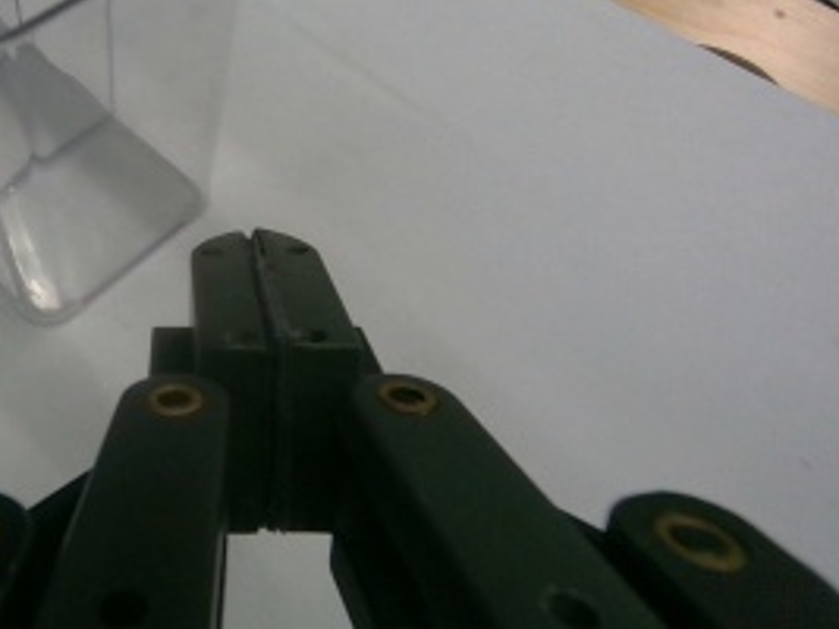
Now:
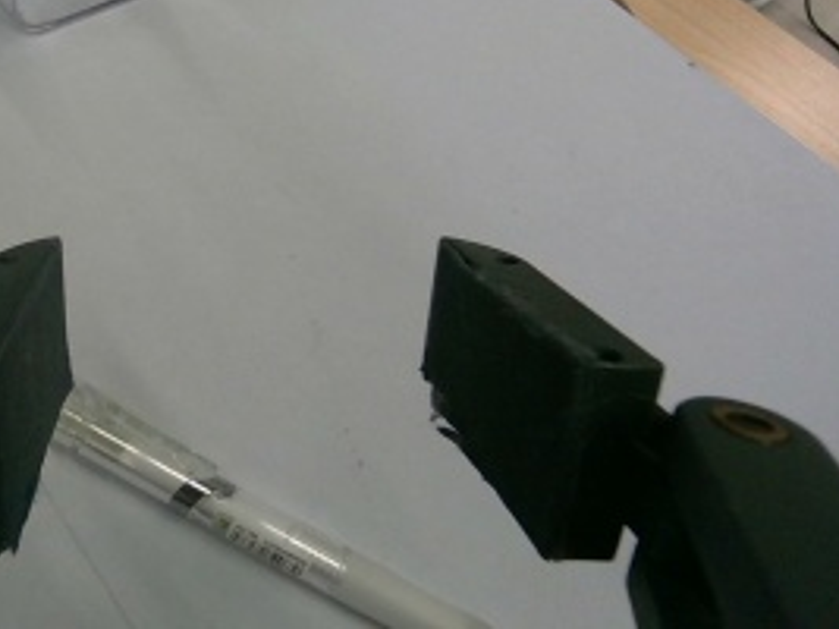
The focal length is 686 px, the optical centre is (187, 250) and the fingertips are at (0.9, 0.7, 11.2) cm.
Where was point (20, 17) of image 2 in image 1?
[31, 301]
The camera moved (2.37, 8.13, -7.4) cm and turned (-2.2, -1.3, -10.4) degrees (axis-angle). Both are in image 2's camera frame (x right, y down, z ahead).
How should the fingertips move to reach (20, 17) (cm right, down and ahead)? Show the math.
In image 1: (31, 301)
Lens distortion: small
With the camera's turn undone = (31, 301) rotated by (2.2, 1.3, 10.4) degrees = (43, 247)
Parallax in y = 247 - 17 = 230 px
Pixels from centre = 247 - 250 = -3 px
Depth = (focal length × move down - pixels from centre × move ahead) / parallax = (686 × 8.13 - (-3) × (-7.4)) / 230 = (5577.18 - 22.2) / 230 = 5554.98 / 230 = 24.2 cm
Right of the camera = (x - centre x) × depth / focal length = (20 - 187) × 24.2 / 686 = -5.9 cm
Down from the camera = (y - centre y) × depth / focal length = (17 - 250) × 24.2 / 686 = -8.2 cm
From the fingertips = (right, down, depth) - fingertips = (-5.9, -8.2, 24.2) - (0.9, 0.7, 11.2) = (-6.8, -8.9, 13.0) cm
Would closing now pinch that exact spot? no
